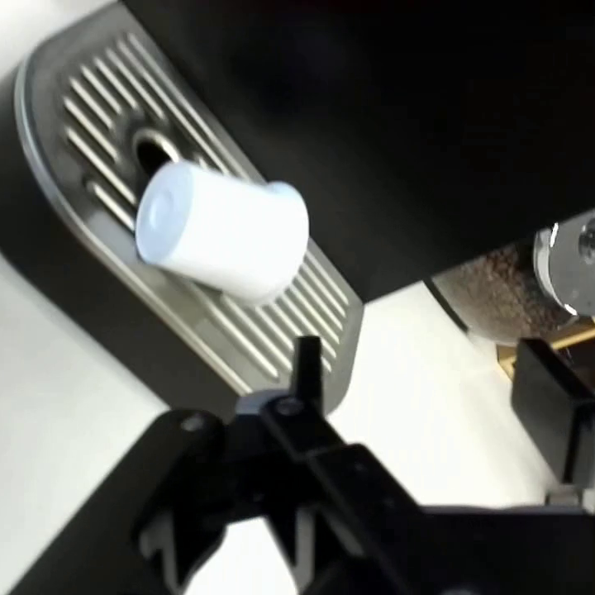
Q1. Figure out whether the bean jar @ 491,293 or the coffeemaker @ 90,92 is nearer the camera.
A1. coffeemaker

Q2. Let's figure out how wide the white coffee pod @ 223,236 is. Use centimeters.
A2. 4.2

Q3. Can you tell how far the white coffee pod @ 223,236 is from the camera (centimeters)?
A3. 21.5

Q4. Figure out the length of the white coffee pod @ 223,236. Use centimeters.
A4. 6.4

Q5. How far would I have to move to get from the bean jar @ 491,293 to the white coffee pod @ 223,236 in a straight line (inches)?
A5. 15.6

